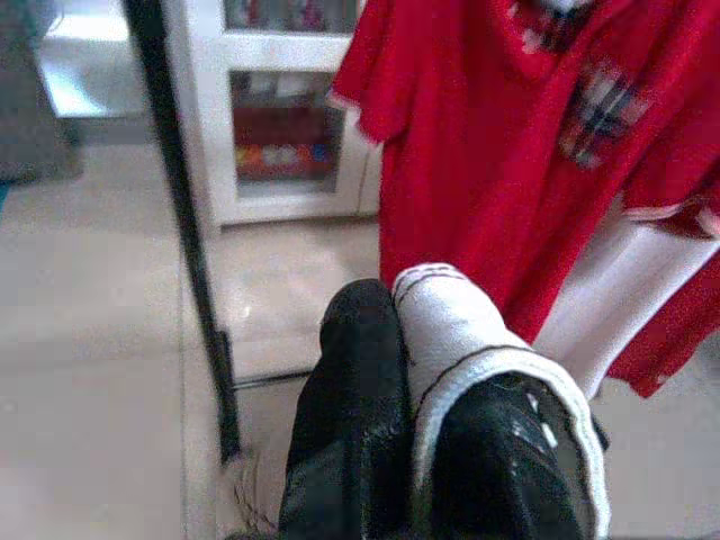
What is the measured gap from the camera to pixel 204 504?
0.811 m

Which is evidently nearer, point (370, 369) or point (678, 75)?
point (370, 369)

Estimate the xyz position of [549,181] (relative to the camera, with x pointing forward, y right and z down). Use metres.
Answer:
(0.484, 0.199, -0.096)

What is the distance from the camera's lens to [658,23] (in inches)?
14.37

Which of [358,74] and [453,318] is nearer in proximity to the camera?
[453,318]

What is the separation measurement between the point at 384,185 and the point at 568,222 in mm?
271

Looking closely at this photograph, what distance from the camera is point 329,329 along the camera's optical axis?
3.26 inches

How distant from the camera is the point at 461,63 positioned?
49.8cm

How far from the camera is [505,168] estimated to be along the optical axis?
18.90 inches

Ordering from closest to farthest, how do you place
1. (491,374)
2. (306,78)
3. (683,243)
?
(491,374) < (683,243) < (306,78)

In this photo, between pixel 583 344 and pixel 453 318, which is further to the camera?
pixel 583 344

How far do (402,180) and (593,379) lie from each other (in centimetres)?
42.2

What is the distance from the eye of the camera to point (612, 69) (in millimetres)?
400

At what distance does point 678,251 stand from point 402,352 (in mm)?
578

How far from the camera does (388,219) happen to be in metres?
0.677

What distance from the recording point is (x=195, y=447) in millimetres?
858

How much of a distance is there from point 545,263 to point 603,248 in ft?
0.270

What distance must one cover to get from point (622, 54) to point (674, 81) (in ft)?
0.155

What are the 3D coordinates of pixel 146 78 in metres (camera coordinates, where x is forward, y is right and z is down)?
(0.394, -0.183, -0.167)

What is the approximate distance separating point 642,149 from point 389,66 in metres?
0.280

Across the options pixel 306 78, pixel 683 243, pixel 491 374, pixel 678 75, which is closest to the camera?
pixel 491 374

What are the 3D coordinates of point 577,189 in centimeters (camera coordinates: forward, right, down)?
(46.6, 22.1, -8.4)

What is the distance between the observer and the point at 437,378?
62 mm
